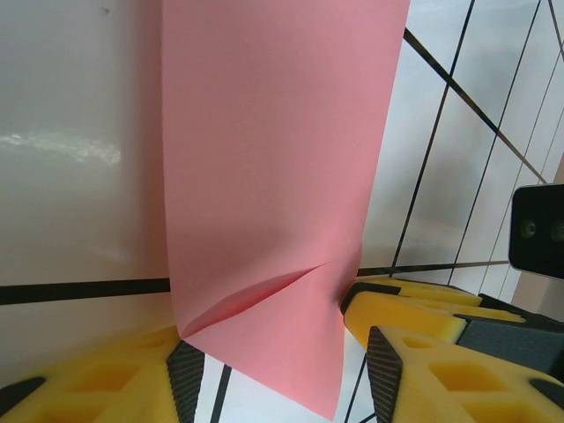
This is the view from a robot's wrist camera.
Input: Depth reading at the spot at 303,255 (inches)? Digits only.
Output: 4.9
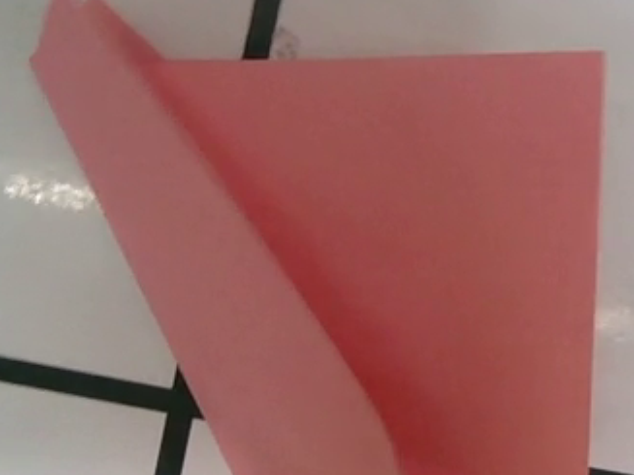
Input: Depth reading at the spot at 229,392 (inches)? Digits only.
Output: 4.6
